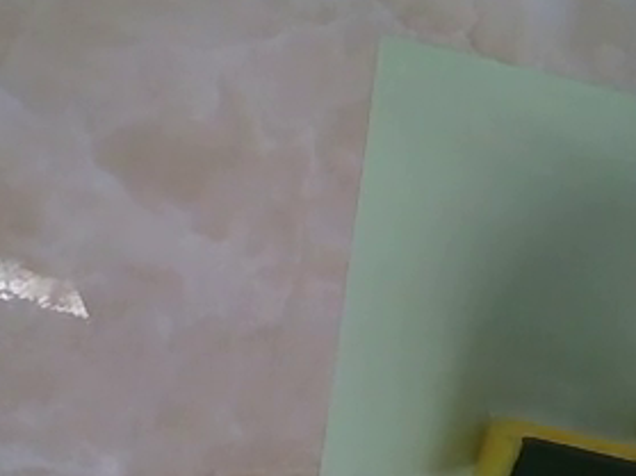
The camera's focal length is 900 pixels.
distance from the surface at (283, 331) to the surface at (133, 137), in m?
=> roughly 0.06 meters
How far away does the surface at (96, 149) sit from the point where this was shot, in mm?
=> Roughly 162 millimeters from the viewpoint.
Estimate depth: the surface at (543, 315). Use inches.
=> I'd estimate 10 inches.
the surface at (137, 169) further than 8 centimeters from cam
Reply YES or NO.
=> YES
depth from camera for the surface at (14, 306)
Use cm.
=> Its depth is about 16 centimeters.
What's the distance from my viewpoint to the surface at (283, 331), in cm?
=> About 20 centimeters from the camera.
